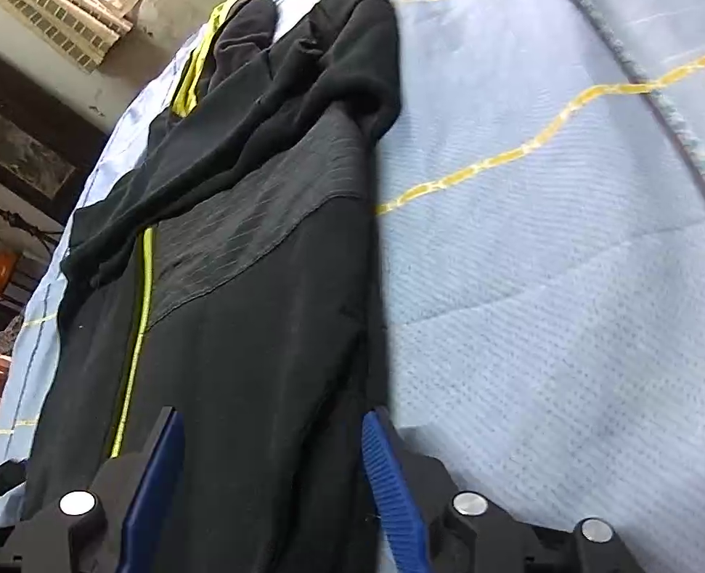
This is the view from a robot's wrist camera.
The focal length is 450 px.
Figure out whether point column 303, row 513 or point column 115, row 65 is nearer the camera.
point column 303, row 513
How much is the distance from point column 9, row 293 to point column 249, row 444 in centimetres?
348.7
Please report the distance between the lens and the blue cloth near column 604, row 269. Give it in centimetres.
11.4
